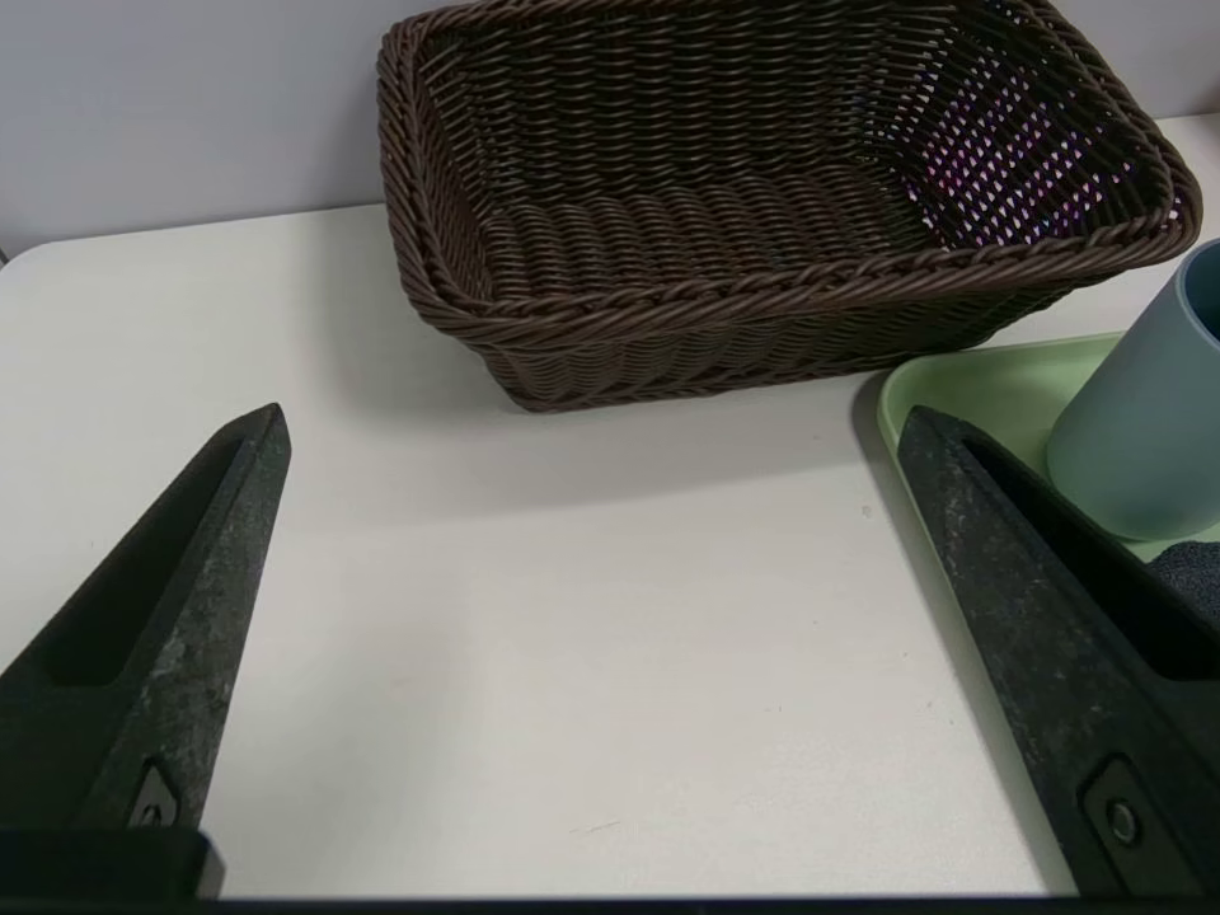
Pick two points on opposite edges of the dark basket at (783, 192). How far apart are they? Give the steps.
Actual size ≈ 29.9 cm
Edges: (388, 222), (1159, 130)
Apparent size = √((1159 − 388)² + (222 − 130)²) = 776 px
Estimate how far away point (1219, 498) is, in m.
0.286
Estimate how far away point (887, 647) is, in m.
0.307
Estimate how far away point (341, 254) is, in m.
0.439
